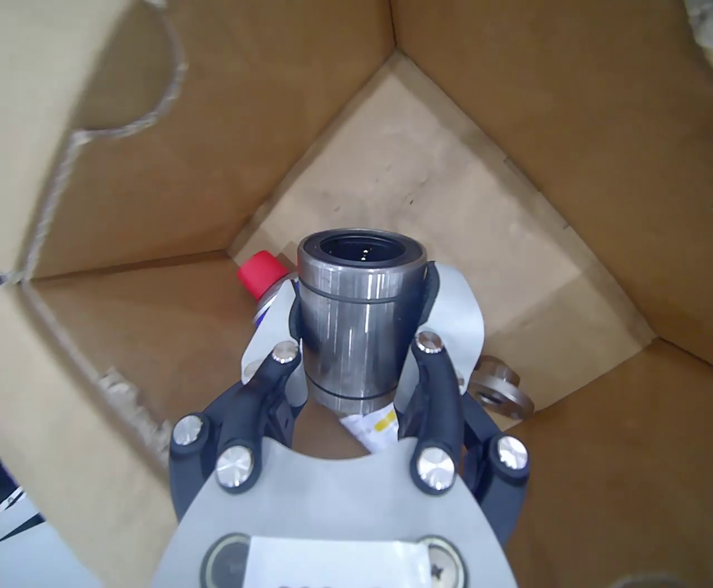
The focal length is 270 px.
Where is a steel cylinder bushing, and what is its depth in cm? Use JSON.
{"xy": [357, 311], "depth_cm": 9.3}
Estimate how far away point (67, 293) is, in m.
0.12
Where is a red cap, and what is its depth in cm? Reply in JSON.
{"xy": [261, 275], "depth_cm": 19.6}
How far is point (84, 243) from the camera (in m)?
0.12
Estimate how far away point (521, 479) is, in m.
0.06
